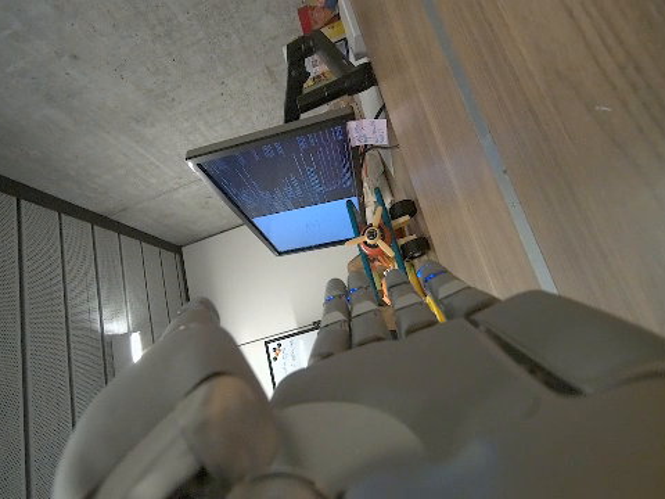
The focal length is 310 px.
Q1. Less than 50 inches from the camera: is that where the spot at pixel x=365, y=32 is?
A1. yes

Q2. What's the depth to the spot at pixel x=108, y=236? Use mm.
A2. about 1846 millimetres

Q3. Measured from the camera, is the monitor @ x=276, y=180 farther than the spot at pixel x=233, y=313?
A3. no

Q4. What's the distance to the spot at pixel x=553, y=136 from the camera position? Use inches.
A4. about 7.8 inches

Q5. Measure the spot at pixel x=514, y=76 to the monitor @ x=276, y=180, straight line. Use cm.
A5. about 58.9 centimetres

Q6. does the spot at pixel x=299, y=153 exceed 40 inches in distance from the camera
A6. no

